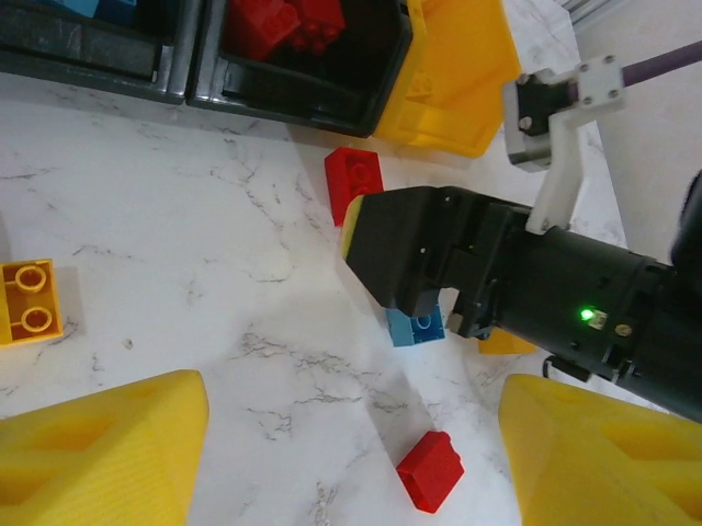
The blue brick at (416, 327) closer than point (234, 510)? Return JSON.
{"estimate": false}
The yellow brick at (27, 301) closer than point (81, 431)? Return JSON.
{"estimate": false}
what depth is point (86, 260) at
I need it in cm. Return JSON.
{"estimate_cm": 19.5}
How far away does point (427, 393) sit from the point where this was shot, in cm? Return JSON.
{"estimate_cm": 30.1}
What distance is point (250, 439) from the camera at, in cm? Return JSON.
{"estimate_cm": 22.1}
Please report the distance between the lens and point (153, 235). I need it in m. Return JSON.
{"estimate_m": 0.215}
